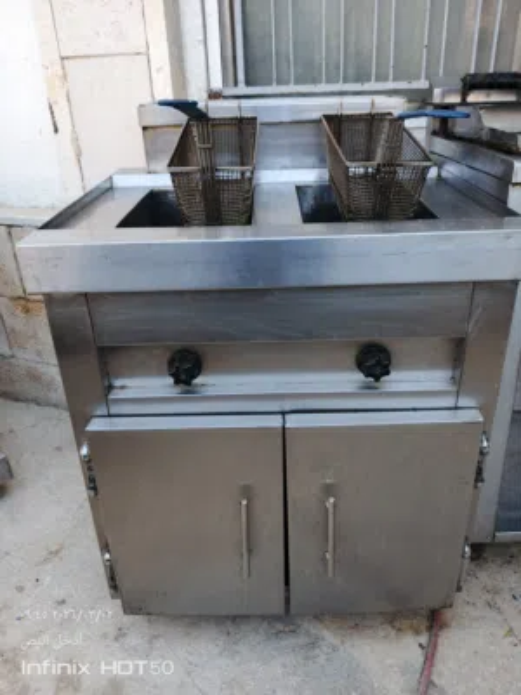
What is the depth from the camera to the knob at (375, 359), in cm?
105.1
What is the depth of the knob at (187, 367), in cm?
106.1
